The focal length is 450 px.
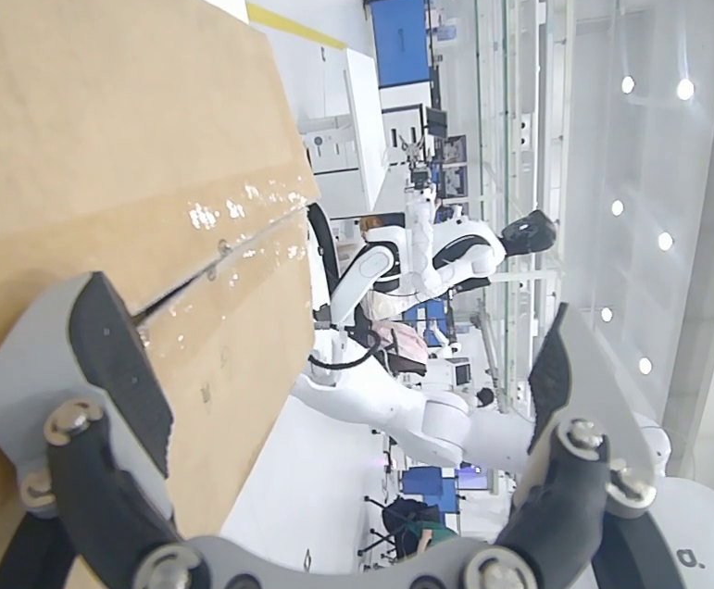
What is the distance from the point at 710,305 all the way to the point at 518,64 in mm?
5164

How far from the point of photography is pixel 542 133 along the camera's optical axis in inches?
317.66

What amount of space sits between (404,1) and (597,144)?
417.2cm

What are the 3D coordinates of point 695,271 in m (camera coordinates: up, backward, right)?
(0.372, -7.362, 5.574)

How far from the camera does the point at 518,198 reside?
8.748m

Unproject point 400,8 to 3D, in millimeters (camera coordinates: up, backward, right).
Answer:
(4580, -6928, 696)

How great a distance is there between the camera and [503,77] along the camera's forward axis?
802.5 centimetres

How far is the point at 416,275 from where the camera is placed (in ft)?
6.513

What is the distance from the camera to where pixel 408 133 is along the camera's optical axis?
2941 mm

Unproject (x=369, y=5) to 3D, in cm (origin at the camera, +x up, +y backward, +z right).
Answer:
(463.6, -689.7, 19.3)

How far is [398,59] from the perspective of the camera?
7.223m

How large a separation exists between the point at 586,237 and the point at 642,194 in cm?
116.5

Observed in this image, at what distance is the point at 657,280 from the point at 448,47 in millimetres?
5539

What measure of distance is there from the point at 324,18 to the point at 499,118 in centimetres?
517.0

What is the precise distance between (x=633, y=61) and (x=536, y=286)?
4197 mm

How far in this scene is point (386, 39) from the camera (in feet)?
23.302

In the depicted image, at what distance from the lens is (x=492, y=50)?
7.924 metres

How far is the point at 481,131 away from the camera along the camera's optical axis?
8.470m
